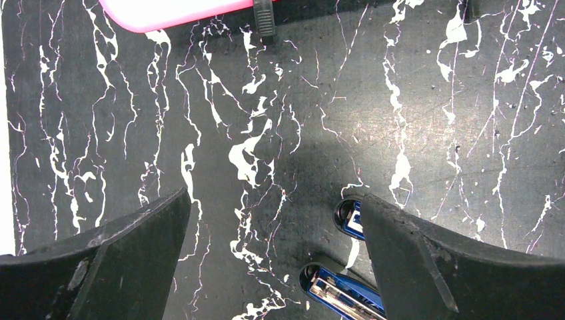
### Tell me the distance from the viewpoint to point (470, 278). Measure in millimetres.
roughly 64 mm

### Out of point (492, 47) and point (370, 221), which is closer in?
point (370, 221)

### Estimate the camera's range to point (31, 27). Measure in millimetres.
roughly 284 mm

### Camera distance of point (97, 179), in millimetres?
roughly 277 mm

